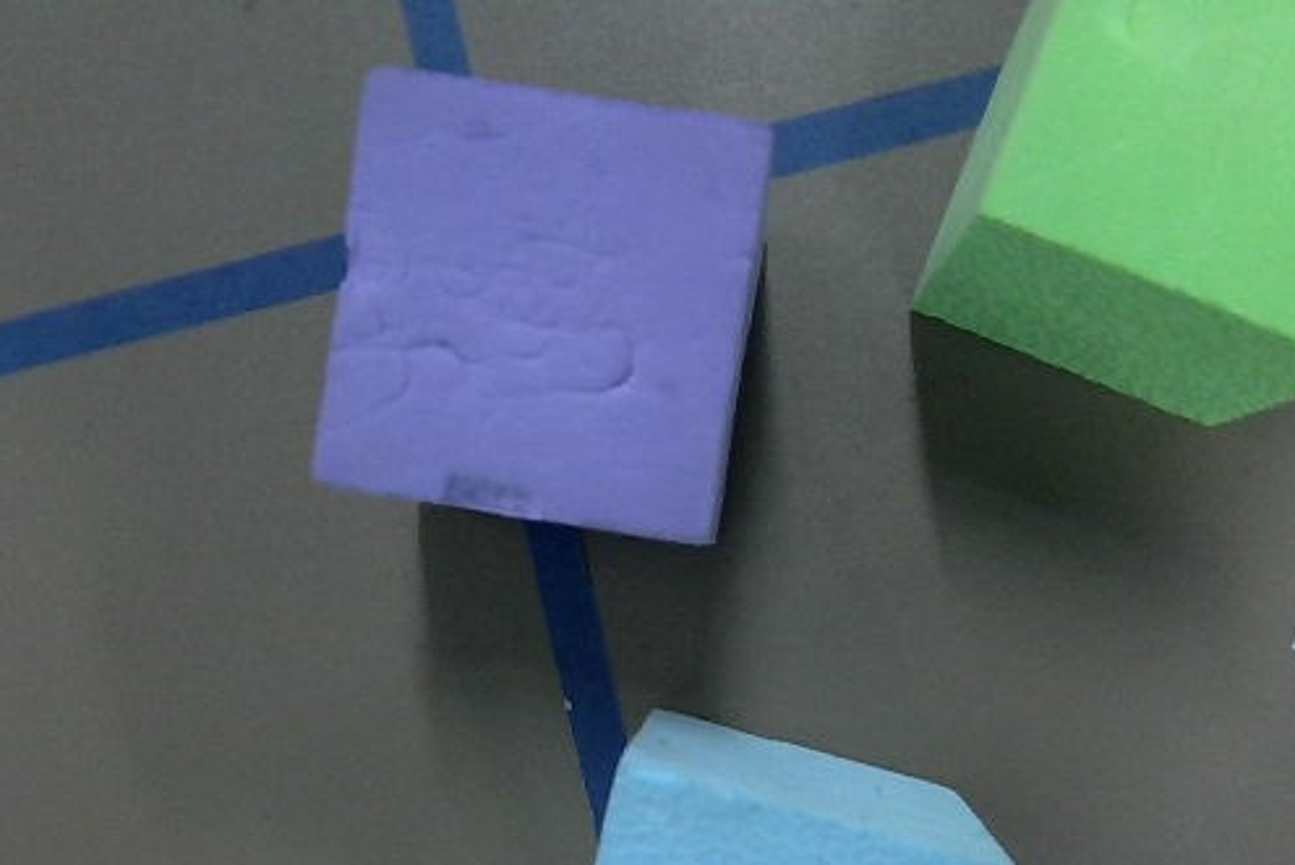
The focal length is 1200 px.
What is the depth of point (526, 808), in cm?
23.2
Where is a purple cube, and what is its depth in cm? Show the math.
Location: (544, 312)
Edge pixels: (511, 516), (574, 95)
Size in pixels = sqrt((574 - 511)^2 + (516 - 95)^2) = 426 px
Actual size ≈ 6.1 cm
Depth = focal length * actual size / size in pixels = 1200 * 6.1 / 426 = 17.2 cm
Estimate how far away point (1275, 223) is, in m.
0.167
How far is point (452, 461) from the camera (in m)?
0.172
